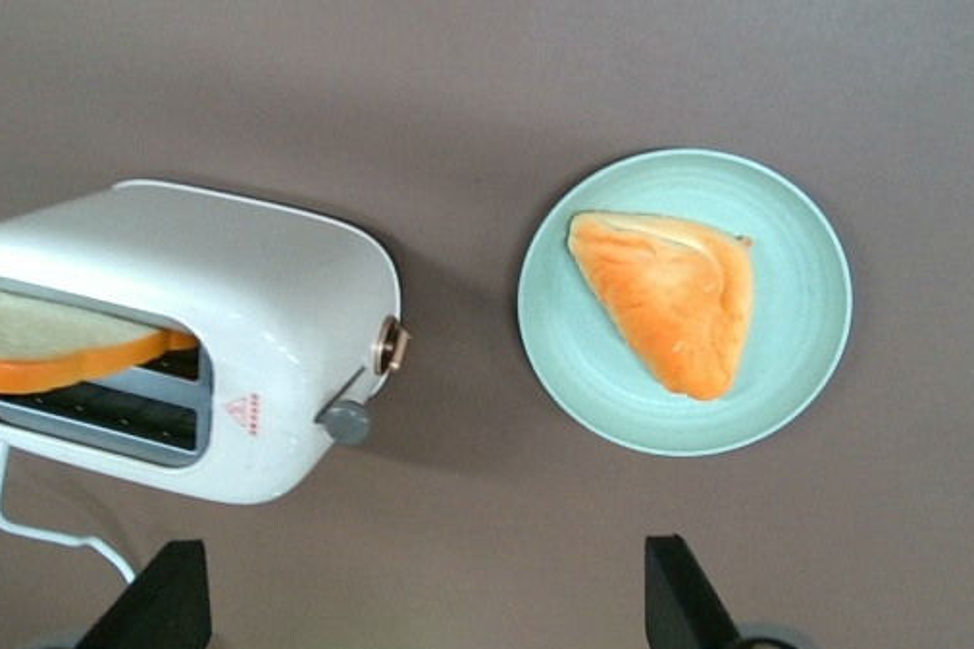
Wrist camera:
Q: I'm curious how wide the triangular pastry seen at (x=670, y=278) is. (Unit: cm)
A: 10
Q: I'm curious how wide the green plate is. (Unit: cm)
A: 20
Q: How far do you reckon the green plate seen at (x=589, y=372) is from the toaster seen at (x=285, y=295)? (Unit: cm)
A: 22
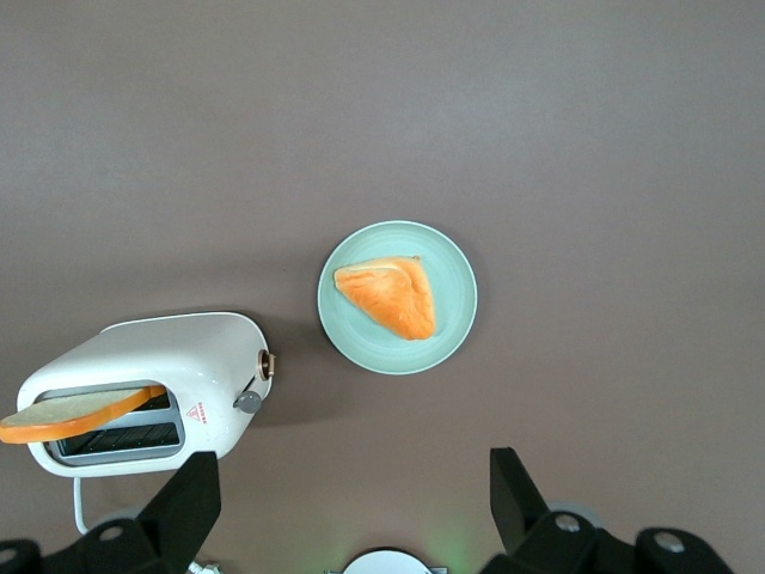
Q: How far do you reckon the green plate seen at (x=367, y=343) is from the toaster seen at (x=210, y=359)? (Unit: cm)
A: 20
